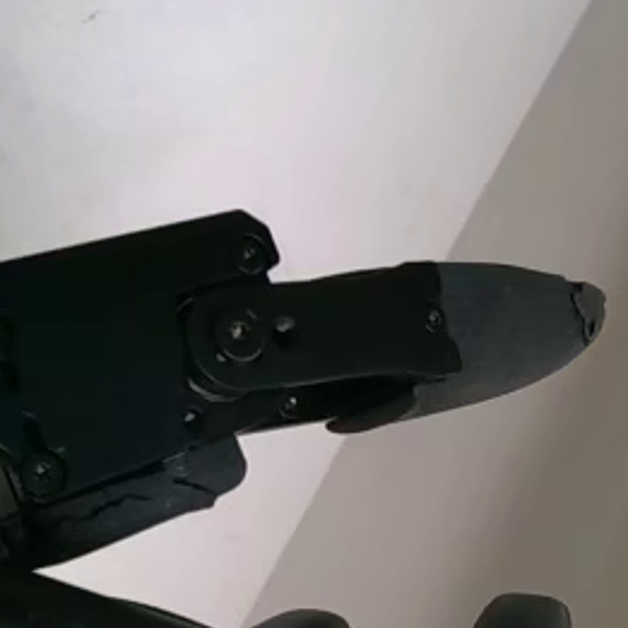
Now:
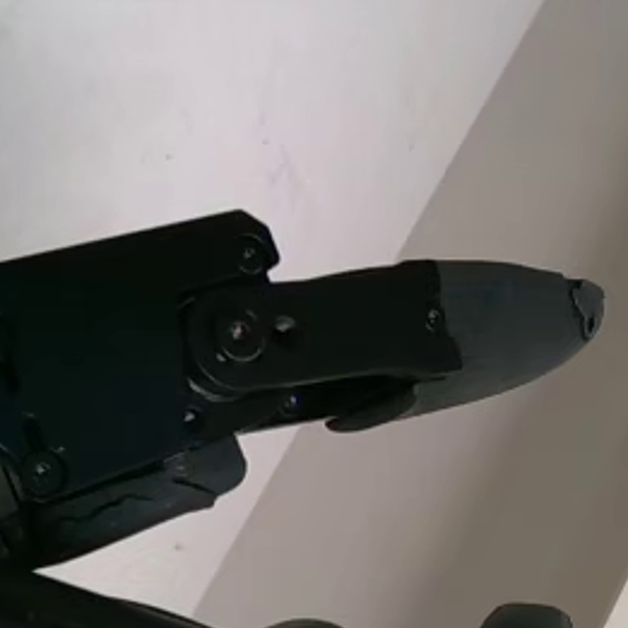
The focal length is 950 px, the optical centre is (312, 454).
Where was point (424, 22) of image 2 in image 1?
[422, 113]
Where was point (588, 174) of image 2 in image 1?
[589, 252]
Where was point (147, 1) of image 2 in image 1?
[146, 114]
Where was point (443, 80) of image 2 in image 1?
[443, 166]
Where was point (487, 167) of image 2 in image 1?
[489, 247]
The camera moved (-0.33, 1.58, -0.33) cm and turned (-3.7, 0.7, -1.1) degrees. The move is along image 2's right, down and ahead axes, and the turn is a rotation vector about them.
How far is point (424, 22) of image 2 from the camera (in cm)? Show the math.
Same point in image 1: (422, 113)
Lens distortion: small
Without the rotation = (422, 113) rotated by (3.7, -0.7, 1.1) degrees = (420, 45)
Parallax in y = 45 − 22 = 23 px
Pixels from centre = 45 − 454 = -409 px
Depth = (focal length × move down − pixels from centre × move ahead) / parallax = (950 × 1.58 − (-409) × (-0.33)) / 23 = (1501 − 134.97) / 23 = 1366.03 / 23 = 59.4 cm
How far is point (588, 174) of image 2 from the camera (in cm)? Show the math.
Same point in image 1: (589, 252)
Lens distortion: small
Without the rotation = (589, 252) rotated by (3.7, -0.7, 1.1) degrees = (585, 193)
Parallax in y = 193 − 174 = 19 px
Pixels from centre = 193 − 454 = -261 px
Depth = (focal length × move down − pixels from centre × move ahead) / parallax = (950 × 1.58 − (-261) × (-0.33)) / 19 = (1501 − 86.13) / 19 = 1414.87 / 19 = 74.5 cm
